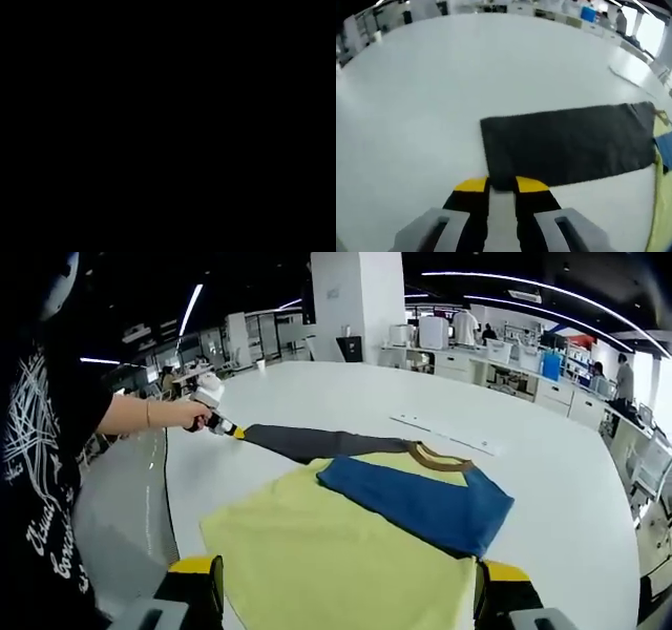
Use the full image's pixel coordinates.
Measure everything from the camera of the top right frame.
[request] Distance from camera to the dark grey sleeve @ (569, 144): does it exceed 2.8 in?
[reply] Yes
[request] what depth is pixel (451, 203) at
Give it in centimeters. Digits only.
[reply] 6.9
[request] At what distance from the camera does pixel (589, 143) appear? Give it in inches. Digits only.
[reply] 5.8
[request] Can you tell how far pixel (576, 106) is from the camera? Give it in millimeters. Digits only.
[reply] 185
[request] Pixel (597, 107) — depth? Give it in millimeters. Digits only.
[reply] 186
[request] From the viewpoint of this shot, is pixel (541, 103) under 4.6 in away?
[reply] No
